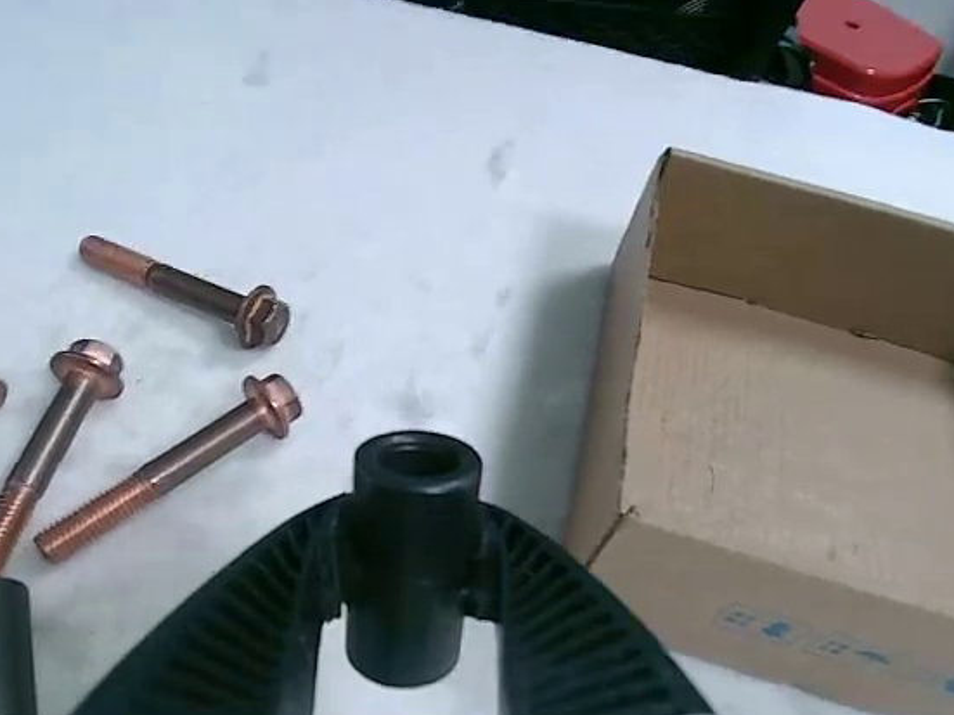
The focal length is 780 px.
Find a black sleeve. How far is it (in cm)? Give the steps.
Position in the image: (407, 615)
Edge pixels: (418, 431), (418, 686)
Apparent size = 686 - 431 = 255 px
Physical size ≈ 4.1 cm
Distance = focal length · physical size / apparent size = 780 · 4.1 / 255 = 12.5 cm
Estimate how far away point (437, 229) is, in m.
0.281
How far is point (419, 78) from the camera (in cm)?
34.0
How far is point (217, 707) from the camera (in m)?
0.085
